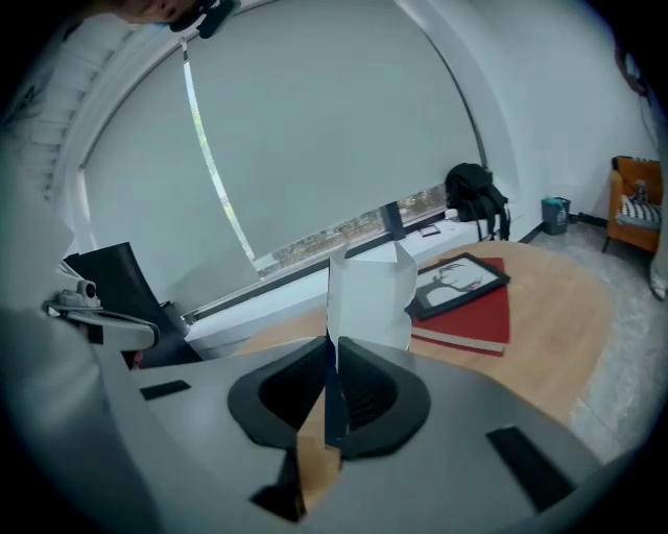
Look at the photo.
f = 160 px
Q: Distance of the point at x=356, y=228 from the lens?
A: Around 101.0 centimetres.
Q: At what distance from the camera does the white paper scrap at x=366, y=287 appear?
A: Around 10.2 centimetres.
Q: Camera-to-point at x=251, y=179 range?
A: Around 67.5 centimetres.
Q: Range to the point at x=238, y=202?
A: Around 70.1 centimetres.
